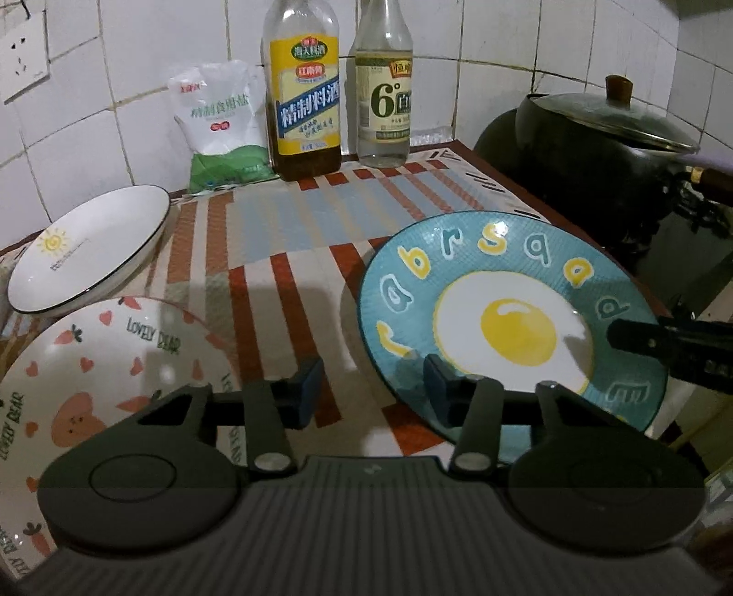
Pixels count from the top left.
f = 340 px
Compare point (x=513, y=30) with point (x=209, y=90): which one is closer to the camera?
point (x=209, y=90)

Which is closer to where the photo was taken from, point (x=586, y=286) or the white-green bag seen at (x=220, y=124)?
point (x=586, y=286)

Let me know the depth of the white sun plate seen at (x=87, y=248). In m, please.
0.275 meters

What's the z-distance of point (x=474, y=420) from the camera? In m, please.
0.077 meters

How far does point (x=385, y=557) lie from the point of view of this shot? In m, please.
0.038 meters

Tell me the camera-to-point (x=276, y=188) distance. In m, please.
0.350 meters

